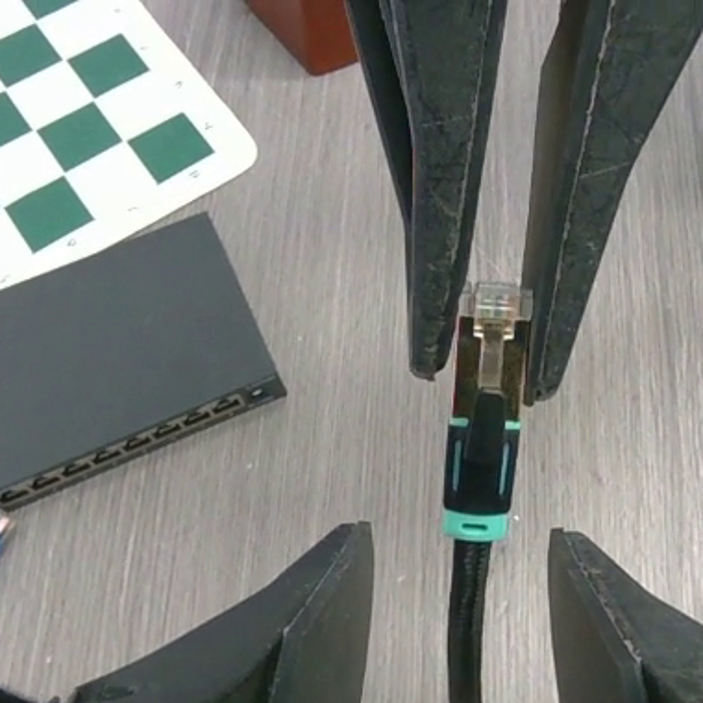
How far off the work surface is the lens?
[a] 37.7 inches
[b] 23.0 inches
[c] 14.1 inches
[c] 14.1 inches
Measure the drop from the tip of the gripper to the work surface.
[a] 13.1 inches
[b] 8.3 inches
[b] 8.3 inches
